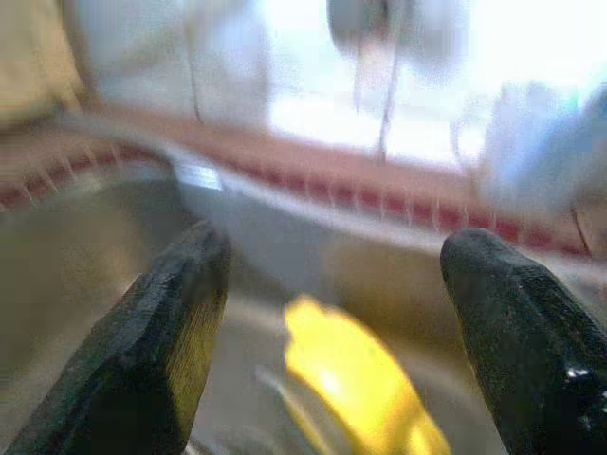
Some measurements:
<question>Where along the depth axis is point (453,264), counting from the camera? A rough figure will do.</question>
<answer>Around 9 centimeters.</answer>
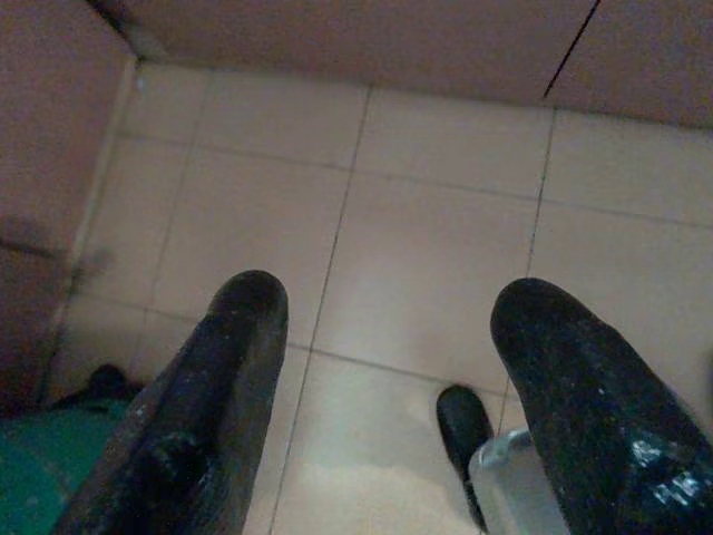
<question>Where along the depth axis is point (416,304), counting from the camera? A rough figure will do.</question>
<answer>Around 66 centimeters.</answer>
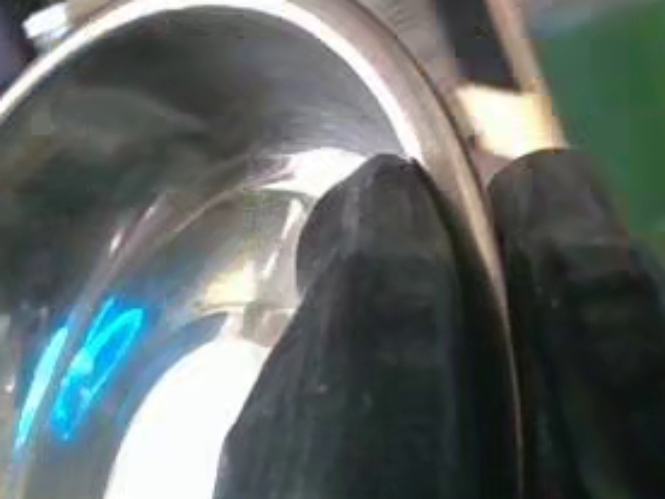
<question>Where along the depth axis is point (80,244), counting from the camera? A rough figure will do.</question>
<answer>Around 19 centimeters.</answer>
